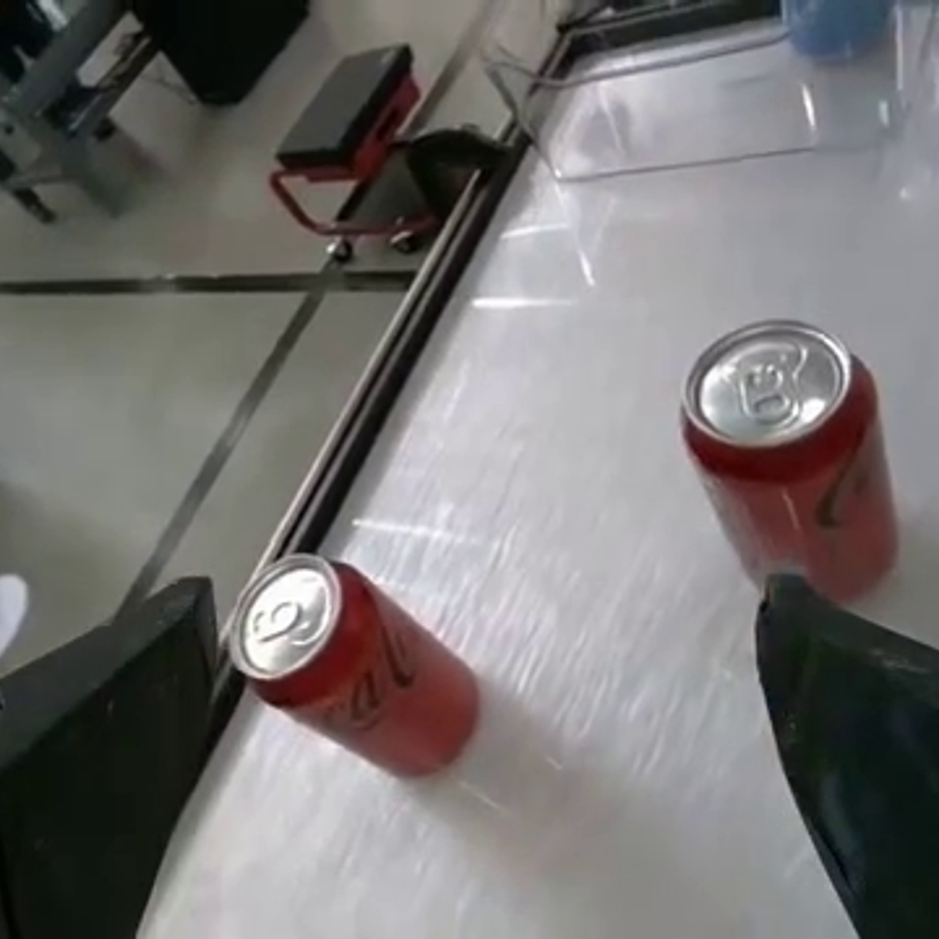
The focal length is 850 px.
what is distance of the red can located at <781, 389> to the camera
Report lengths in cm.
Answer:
28.7 cm.
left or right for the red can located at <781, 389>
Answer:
Right.
